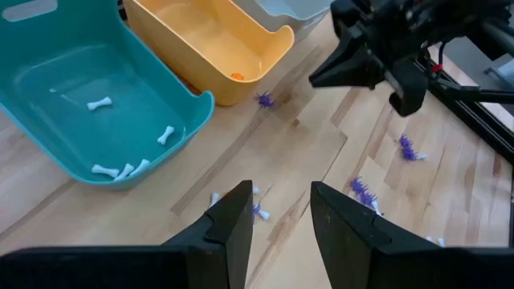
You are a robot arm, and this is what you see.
Tell me which is closer to the gripper: the teal rectangular plastic bin at pixel (75,59) or the white bone at pixel (99,169). That's the white bone.
Lateral offset direction of the orange rectangular bin at pixel (204,36) relative to the TCP: left or right? I'm going with left.
From the tips of the fingers, how far forward along the approach axis is the purple spider at pixel (267,103)? Roughly 29.6 cm ahead of the tips.
by how far is the orange rectangular bin at pixel (204,36) above or below the gripper axis in the wrist cam image It's 7.9 cm up.
The orange rectangular bin at pixel (204,36) — how far ahead of the fingertips along the approach axis? 33.0 cm in the pointing direction.
